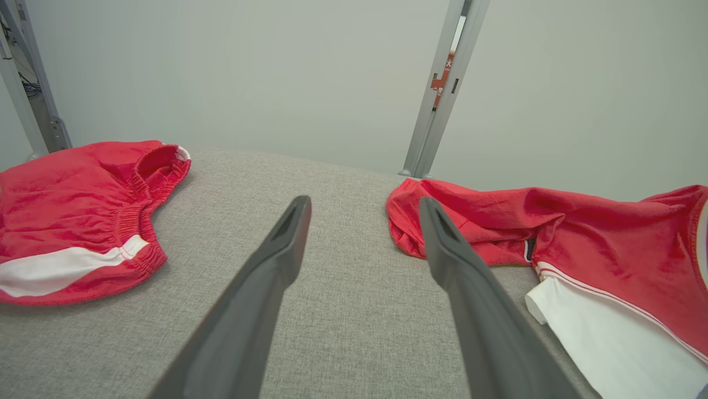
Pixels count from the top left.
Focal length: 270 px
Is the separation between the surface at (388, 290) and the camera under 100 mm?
nope
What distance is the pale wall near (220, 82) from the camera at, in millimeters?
Close to 674 mm.
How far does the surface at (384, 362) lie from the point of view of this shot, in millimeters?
Roughly 183 mm.
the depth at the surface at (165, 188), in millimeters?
Roughly 293 mm from the viewpoint.
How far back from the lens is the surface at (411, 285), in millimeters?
239 mm, roughly.
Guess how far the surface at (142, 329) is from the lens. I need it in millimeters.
176 mm or so.
